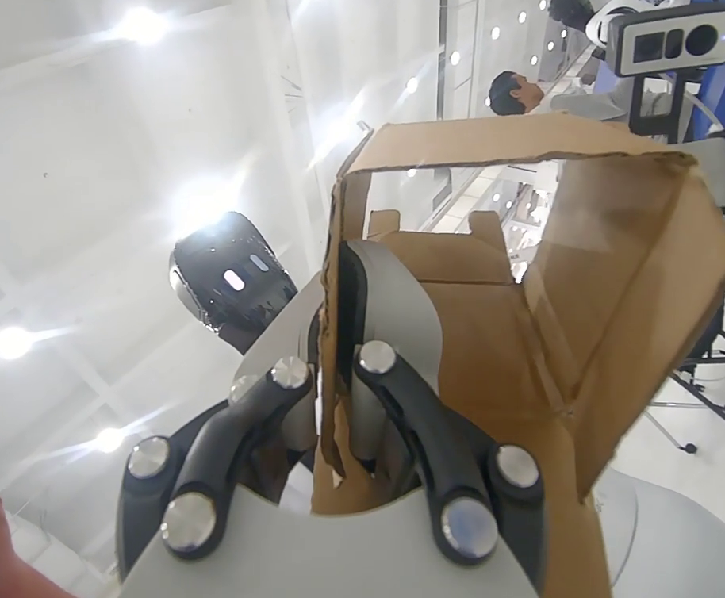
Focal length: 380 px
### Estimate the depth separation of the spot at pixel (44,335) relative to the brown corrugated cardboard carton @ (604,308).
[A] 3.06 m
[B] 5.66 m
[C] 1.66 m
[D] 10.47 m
[A]

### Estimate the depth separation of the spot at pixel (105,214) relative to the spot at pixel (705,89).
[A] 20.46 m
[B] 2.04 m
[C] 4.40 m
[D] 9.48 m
[B]

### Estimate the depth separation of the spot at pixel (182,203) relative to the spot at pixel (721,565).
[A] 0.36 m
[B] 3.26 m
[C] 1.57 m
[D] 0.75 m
[B]

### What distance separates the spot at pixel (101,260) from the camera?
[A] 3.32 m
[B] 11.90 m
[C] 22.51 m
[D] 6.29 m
[A]

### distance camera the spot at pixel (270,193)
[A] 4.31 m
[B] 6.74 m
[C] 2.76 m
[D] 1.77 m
[A]

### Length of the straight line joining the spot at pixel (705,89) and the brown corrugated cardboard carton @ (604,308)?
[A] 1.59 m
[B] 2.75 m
[A]

